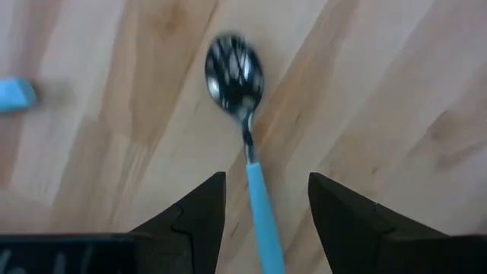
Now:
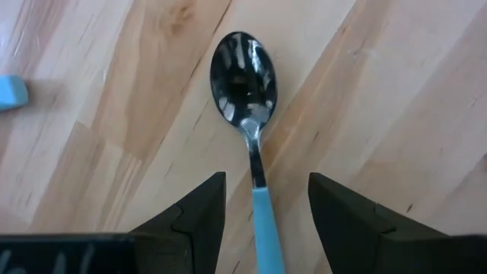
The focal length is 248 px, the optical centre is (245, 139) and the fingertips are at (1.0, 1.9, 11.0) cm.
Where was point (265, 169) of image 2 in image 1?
[256, 148]
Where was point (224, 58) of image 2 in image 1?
[216, 57]
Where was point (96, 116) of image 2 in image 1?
[101, 110]
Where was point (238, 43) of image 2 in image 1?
[229, 42]
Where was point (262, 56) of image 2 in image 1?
[250, 54]
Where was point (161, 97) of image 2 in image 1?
[160, 90]
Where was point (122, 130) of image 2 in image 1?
[127, 121]
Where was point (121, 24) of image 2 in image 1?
[117, 26]
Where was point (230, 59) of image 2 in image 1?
[222, 58]
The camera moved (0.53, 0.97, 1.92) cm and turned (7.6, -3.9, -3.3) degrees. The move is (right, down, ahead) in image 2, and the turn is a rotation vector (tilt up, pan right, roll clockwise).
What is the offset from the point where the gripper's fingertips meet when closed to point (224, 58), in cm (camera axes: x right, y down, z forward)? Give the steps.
Same point in image 1: (216, 57)
Lens distortion: small
With the camera's turn undone = (216, 57) rotated by (-7.6, 3.9, 3.3) degrees = (237, 91)
Parallax in y = 91 - 58 = 33 px
Pixels from centre = 91 - 139 = -48 px
Depth = (focal length * move down - pixels from centre * move ahead) / parallax = (248 * 0.97 - (-48) * 1.92) / 33 = (240.56 - (-92.16)) / 33 = 332.72 / 33 = 10.1 cm
Right of the camera = (x - centre x) * depth / focal length = (224 - 245) * 10.1 / 248 = -0.9 cm
Down from the camera = (y - centre y) * depth / focal length = (58 - 139) * 10.1 / 248 = -3.3 cm
From the fingertips = (right, down, depth) - fingertips = (-0.9, -3.3, 10.1) - (1.0, 1.9, 11.0) = (-1.9, -5.2, -0.9) cm
Is that point where the fingertips would close? no
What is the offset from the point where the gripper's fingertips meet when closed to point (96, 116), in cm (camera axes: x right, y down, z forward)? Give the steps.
Same point in image 1: (101, 110)
Lens distortion: small
With the camera's turn undone = (101, 110) rotated by (-7.6, 3.9, 3.3) degrees = (125, 136)
Parallax in x = 125 - 96 = 29 px
Pixels from centre = 125 - 245 = -120 px
Depth = (focal length * move right - pixels from centre * move ahead) / parallax = (248 * 0.53 - (-120) * 1.92) / 29 = (131.44 - (-230.4)) / 29 = 361.84 / 29 = 12.5 cm
Right of the camera: about -7.7 cm
Down from the camera: about -1.1 cm
From the fingertips = (right, down, depth) - fingertips = (-7.7, -1.1, 12.5) - (1.0, 1.9, 11.0) = (-8.7, -3.0, 1.5) cm
Is that point where the fingertips would close? no
